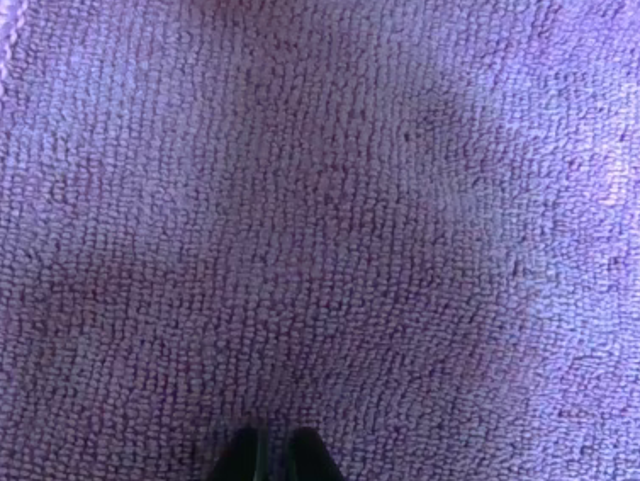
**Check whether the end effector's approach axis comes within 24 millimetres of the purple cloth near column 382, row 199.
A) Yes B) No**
B

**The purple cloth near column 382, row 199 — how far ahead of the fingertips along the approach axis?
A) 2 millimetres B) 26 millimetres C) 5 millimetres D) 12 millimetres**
B

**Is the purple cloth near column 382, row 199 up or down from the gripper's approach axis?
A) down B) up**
B

